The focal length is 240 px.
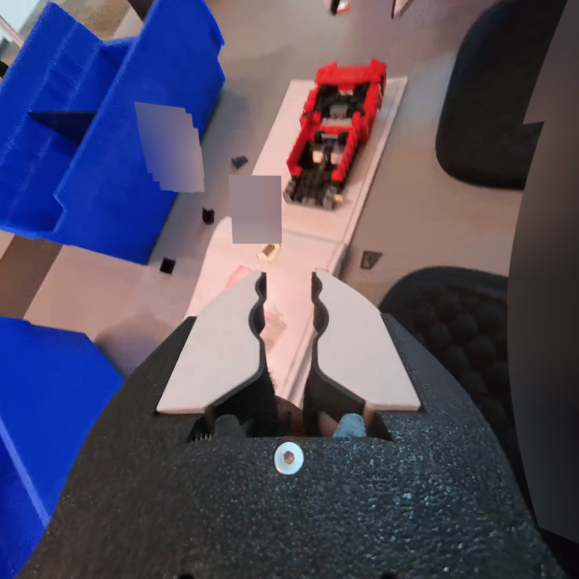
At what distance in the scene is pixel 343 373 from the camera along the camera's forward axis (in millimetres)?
71

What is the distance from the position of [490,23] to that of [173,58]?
0.289m

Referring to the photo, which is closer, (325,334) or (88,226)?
(325,334)

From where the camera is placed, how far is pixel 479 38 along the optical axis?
20.6 cm

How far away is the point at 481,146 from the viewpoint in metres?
0.183

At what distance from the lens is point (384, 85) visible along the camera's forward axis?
0.732 ft

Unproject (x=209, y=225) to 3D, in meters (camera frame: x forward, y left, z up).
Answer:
(0.269, 0.088, 0.071)

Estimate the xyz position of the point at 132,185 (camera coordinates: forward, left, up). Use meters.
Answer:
(0.240, 0.155, 0.103)

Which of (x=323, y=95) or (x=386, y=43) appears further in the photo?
(x=386, y=43)

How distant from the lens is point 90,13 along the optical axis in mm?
2338

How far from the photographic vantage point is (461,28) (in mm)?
236

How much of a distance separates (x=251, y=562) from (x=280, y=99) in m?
0.366

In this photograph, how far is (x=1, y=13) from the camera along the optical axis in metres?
2.556

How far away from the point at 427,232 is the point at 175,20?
1.011 ft

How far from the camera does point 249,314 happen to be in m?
0.095

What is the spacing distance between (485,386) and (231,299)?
6.03 inches

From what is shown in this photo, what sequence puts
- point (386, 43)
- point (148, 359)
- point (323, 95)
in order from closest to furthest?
1. point (148, 359)
2. point (323, 95)
3. point (386, 43)
